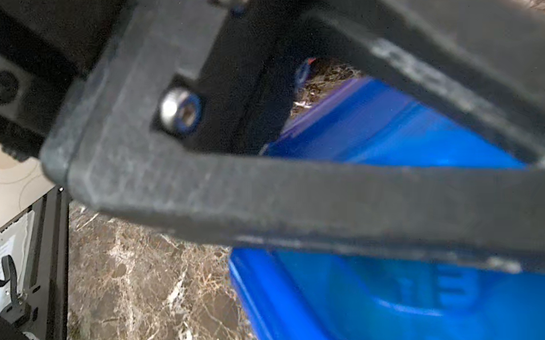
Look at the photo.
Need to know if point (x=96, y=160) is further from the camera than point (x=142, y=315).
No
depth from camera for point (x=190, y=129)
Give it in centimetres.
6.5
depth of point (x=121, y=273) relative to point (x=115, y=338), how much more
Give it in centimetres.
5.1
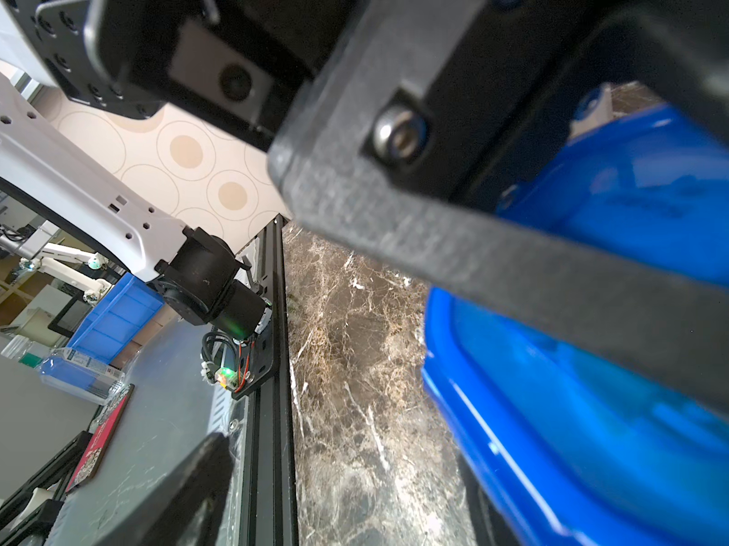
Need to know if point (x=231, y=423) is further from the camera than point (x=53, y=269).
No
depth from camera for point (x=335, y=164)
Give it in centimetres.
4.5
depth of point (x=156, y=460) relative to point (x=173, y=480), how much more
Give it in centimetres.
31.9
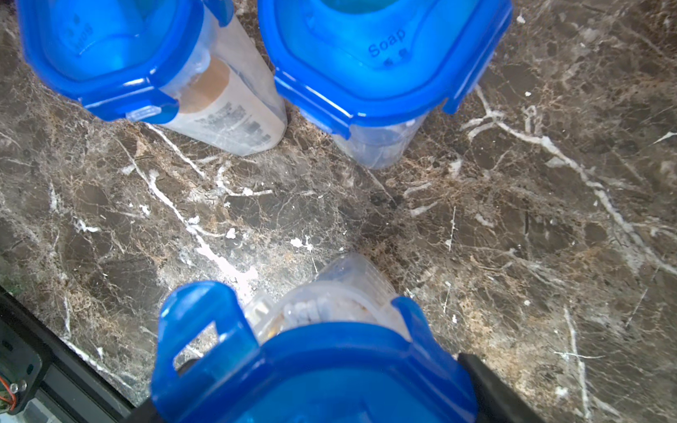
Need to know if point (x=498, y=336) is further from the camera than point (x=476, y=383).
Yes
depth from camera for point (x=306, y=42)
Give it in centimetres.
9.9
